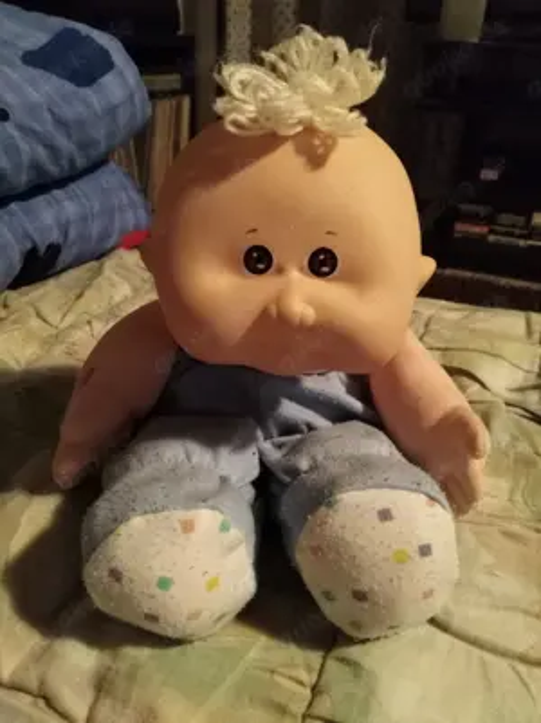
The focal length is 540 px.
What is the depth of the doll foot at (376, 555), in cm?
26.4
